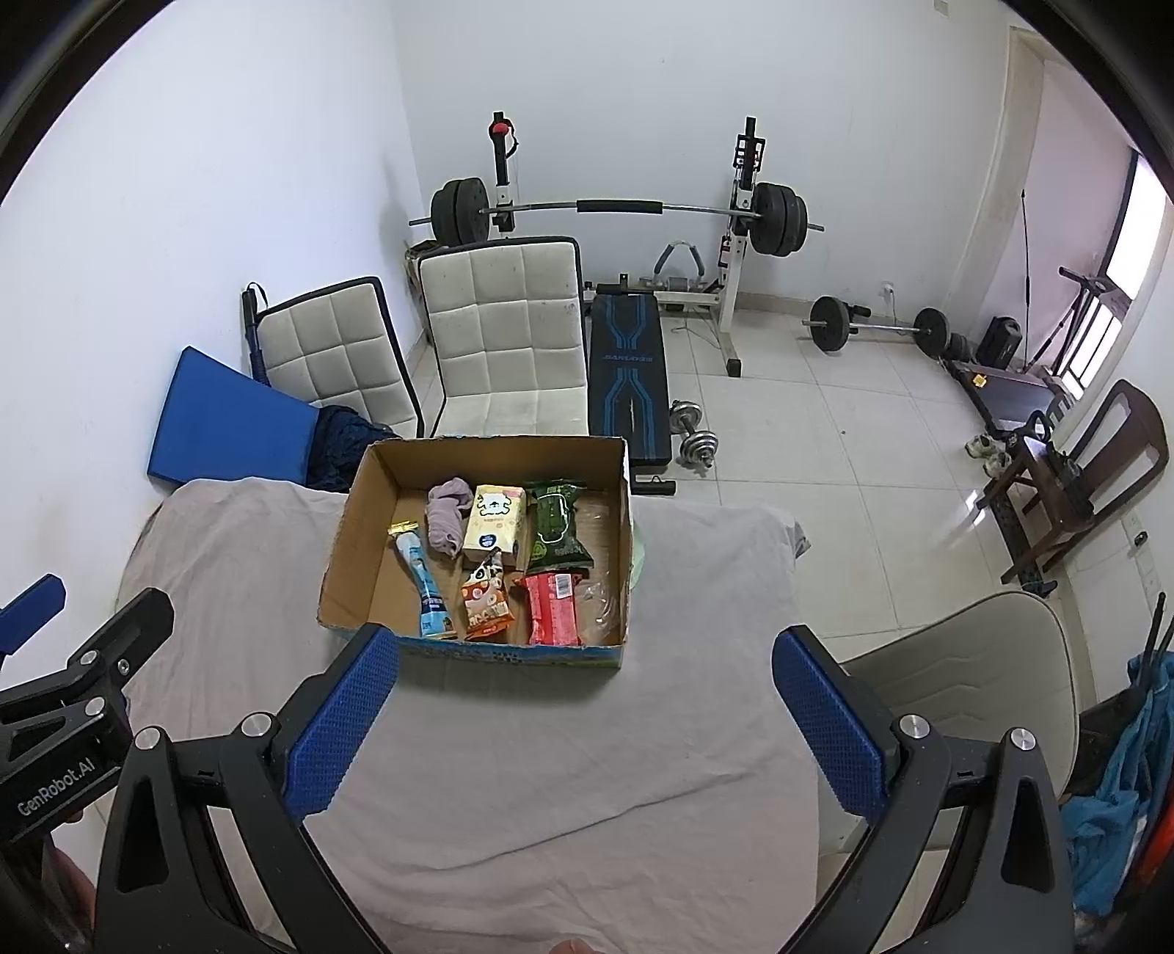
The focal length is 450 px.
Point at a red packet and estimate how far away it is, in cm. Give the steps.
Pixel: (551, 609)
Endpoints: (530, 613), (574, 608)
Size in pixels = sqrt((574 - 530)**2 + (613 - 608)**2) = 44 px
Physical size ~ 4.9 cm
Depth = focal length * physical size / size in pixels = 450 * 4.9 / 44 = 50.1 cm
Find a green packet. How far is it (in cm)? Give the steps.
Pixel: (555, 528)
Endpoints: (560, 571), (562, 482)
Size in pixels = sqrt((562 - 560)**2 + (571 - 482)**2) = 89 px
Physical size ~ 10.9 cm
Depth = focal length * physical size / size in pixels = 450 * 10.9 / 89 = 55.1 cm
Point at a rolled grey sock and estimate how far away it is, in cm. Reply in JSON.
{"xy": [445, 509], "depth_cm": 55.3}
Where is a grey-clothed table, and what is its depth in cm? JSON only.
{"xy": [557, 764], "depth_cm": 41.3}
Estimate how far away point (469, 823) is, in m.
0.368
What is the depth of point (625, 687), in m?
0.465
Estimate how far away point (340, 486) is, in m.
0.950
